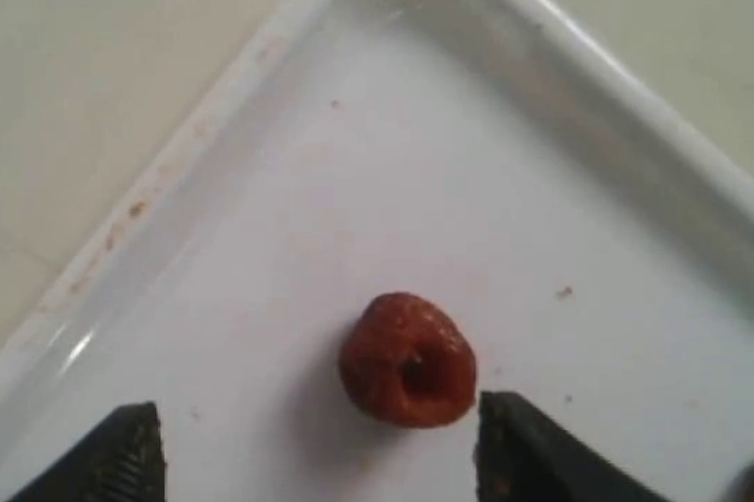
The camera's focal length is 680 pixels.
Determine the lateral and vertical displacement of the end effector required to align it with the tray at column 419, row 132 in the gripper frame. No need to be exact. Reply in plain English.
Aligning the claw with the tray at column 419, row 132 in the gripper's frame takes 2 centimetres right and 5 centimetres up.
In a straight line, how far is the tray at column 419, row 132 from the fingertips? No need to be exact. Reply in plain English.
Right now, the tray at column 419, row 132 is 7 centimetres from the gripper tips.
